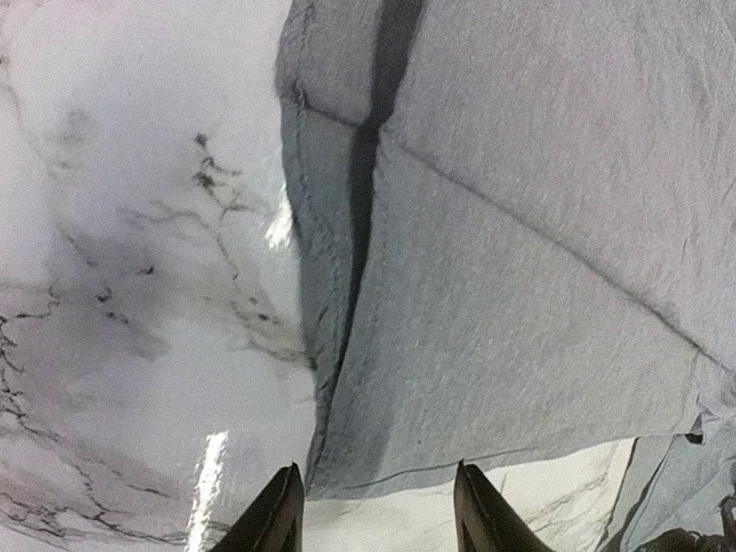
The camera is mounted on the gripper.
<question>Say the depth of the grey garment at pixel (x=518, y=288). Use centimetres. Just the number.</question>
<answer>12.8</answer>
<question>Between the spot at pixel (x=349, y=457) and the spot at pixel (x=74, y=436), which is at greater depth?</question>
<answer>spot at pixel (x=349, y=457)</answer>
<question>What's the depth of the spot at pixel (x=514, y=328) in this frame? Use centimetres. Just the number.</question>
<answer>13.3</answer>
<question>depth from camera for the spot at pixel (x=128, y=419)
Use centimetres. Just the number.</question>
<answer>9.1</answer>
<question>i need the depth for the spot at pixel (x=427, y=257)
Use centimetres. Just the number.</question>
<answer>11.1</answer>
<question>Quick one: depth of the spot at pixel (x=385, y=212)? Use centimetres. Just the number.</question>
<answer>10.5</answer>
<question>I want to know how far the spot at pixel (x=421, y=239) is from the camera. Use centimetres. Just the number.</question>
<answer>10.9</answer>
